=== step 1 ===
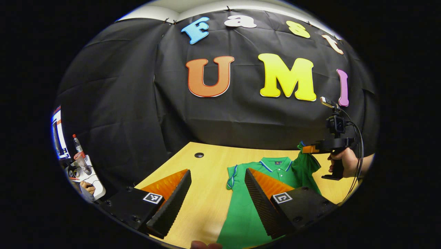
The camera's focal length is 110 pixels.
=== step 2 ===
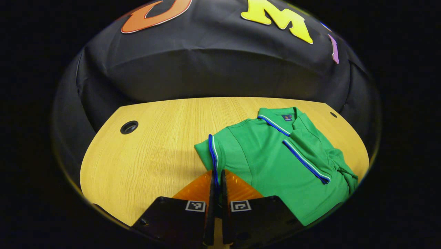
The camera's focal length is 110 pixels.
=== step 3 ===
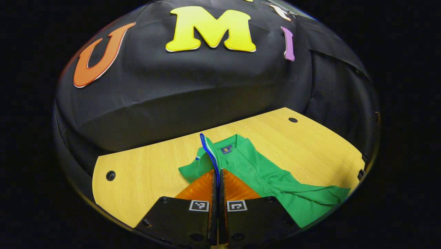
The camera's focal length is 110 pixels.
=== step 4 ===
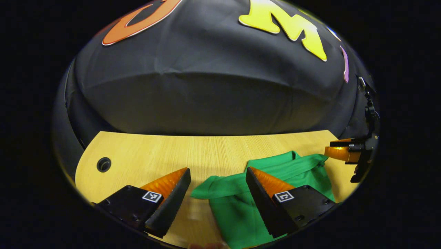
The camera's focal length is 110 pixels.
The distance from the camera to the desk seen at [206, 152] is twenty-two centimetres.
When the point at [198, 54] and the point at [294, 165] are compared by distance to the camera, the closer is the point at [198, 54].
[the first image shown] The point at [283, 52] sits thirty-nine centimetres from the camera.
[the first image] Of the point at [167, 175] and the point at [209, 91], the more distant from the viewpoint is the point at [209, 91].
